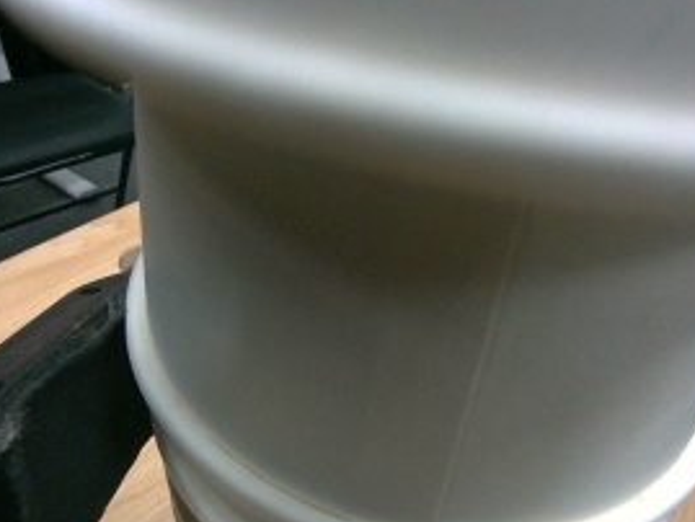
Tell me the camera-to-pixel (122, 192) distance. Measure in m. 1.50
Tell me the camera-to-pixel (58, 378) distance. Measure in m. 0.07
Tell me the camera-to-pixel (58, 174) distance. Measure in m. 1.74
